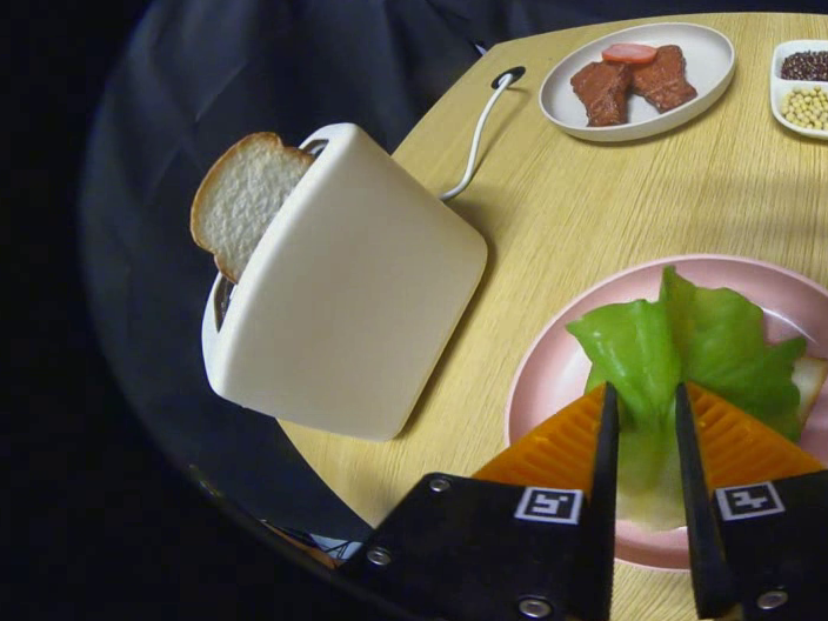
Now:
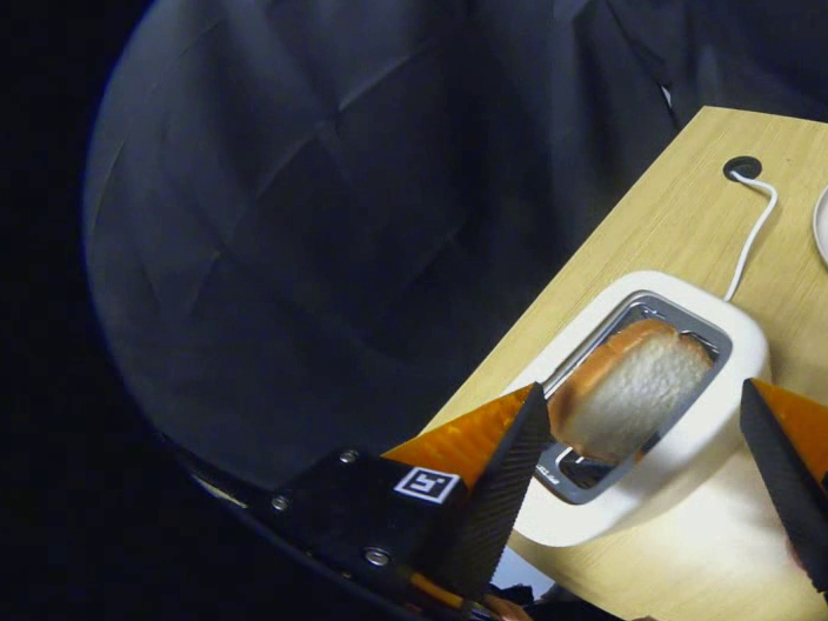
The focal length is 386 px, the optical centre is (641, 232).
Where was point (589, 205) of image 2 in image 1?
hidden
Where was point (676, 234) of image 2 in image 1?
[441, 146]
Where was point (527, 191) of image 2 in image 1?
hidden
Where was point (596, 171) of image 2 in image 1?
hidden
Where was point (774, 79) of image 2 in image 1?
[565, 9]
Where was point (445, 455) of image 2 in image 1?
on the gripper
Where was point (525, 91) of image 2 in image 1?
[348, 72]
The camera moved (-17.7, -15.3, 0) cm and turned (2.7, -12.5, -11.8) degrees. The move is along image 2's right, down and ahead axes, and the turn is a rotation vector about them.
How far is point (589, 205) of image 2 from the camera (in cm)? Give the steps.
Same point in image 1: hidden, so can't triangulate
Depth: about 98.9 cm
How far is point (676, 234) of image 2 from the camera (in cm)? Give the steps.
Same point in image 1: (441, 146)
Lens distortion: too large to triangulate
Depth: about 50.4 cm
